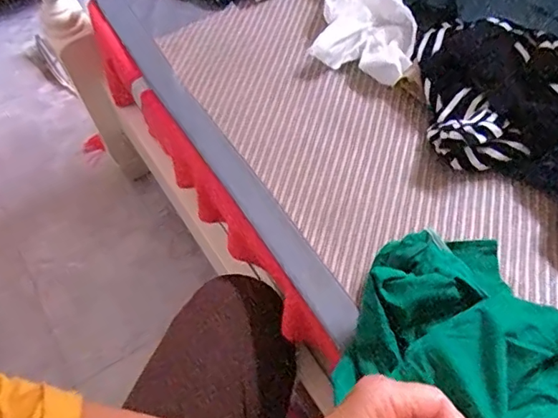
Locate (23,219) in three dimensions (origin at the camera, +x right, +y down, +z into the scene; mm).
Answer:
(-539, 22, 1139)

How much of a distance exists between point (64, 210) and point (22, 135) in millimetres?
248

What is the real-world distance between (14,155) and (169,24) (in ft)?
2.096

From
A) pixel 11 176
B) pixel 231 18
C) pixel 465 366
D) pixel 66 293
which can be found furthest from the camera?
pixel 11 176

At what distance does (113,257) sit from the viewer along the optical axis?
1.087 meters

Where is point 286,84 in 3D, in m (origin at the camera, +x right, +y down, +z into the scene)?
(0.011, -0.165, 0.707)

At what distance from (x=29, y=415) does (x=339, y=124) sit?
1.517 feet

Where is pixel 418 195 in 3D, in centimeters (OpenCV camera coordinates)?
(15.6, -1.5, 58.7)

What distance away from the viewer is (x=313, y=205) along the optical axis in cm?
59.1

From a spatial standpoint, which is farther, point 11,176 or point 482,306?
point 11,176

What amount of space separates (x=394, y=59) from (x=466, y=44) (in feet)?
0.281

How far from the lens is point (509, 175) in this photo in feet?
1.879

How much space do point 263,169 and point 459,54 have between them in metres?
0.268

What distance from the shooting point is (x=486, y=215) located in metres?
0.564

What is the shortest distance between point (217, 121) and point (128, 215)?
1.761ft

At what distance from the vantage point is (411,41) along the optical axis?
2.154 ft

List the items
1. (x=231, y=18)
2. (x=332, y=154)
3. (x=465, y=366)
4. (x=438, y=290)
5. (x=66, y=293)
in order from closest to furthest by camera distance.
(x=465, y=366), (x=438, y=290), (x=332, y=154), (x=231, y=18), (x=66, y=293)

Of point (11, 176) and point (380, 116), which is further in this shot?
point (11, 176)

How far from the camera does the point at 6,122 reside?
1287 millimetres

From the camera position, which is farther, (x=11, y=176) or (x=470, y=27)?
(x=11, y=176)

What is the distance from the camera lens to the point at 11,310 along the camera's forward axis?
1.030 meters

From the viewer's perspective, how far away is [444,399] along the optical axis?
1.070 feet

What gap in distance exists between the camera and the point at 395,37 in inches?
26.40
